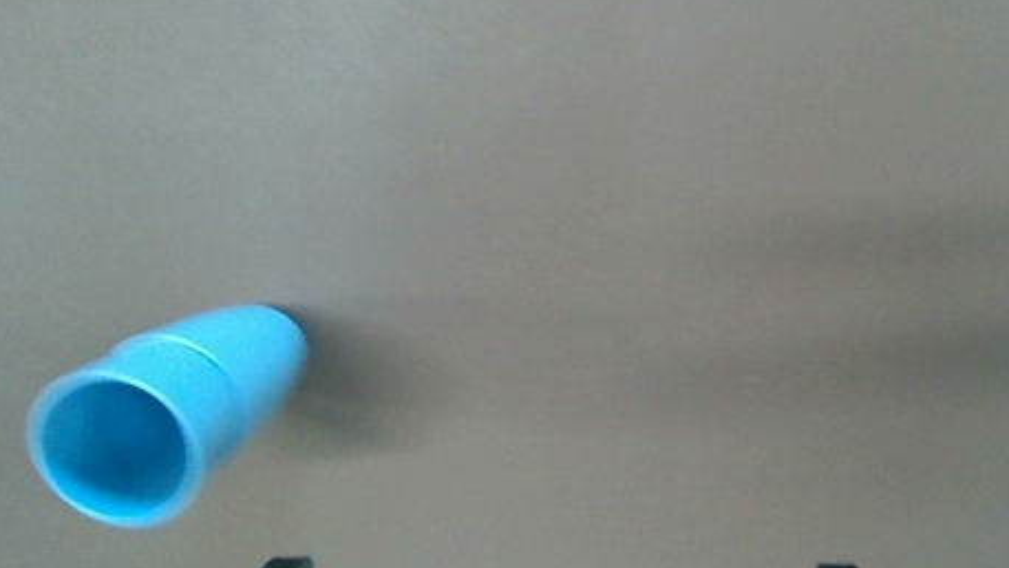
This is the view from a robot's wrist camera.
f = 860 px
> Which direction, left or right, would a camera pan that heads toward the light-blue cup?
left
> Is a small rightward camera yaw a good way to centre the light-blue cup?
no
